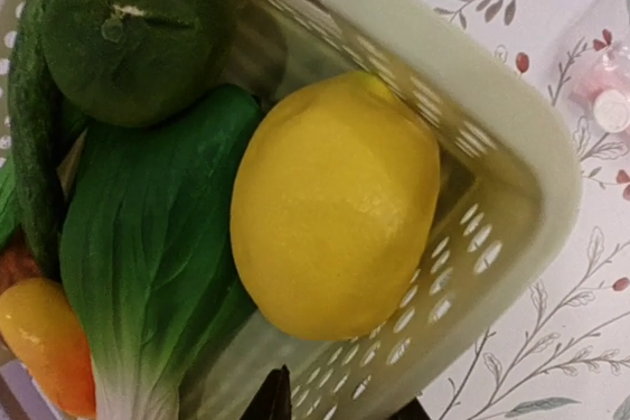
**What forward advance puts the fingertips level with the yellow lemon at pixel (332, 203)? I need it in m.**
Roughly 0.020 m

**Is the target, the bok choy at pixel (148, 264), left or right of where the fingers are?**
Left

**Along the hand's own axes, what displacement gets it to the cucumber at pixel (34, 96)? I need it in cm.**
Left 11.9 cm, up 7.1 cm, forward 5.7 cm

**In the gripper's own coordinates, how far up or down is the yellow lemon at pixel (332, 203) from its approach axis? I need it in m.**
Up 0.045 m

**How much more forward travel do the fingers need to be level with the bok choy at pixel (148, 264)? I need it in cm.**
Roughly 3.8 cm

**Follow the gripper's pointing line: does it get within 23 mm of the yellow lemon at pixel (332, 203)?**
No

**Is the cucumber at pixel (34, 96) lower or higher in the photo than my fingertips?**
Higher

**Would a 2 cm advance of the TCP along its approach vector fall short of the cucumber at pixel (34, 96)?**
Yes

